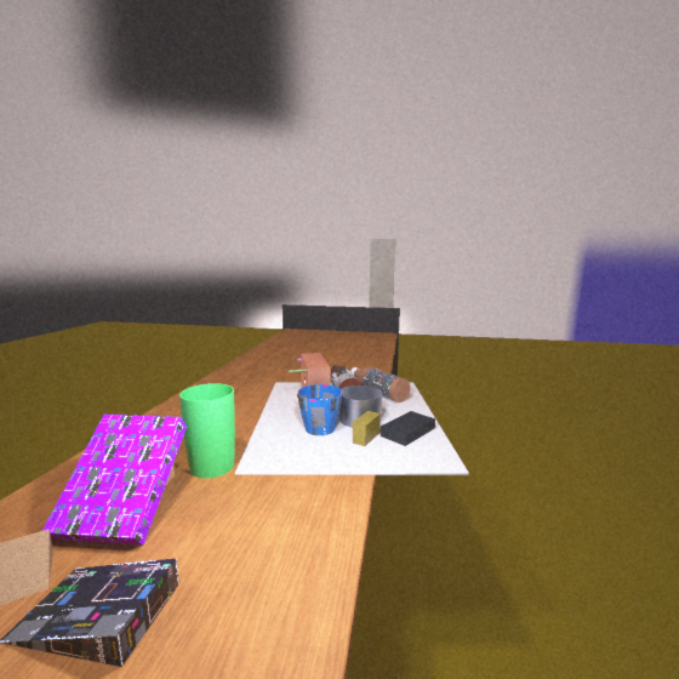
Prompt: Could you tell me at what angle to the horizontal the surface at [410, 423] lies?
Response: 1 degree

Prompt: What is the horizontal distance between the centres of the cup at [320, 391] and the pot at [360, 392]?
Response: 106 millimeters

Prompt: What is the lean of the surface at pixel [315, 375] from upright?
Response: 1 degree

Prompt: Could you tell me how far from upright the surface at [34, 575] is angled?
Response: 63 degrees

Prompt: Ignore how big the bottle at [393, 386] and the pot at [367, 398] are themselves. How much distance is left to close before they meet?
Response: 82 millimeters

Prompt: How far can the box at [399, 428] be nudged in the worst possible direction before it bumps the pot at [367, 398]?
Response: 38 millimeters

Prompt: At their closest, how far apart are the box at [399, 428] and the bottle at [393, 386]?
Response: 103 millimeters

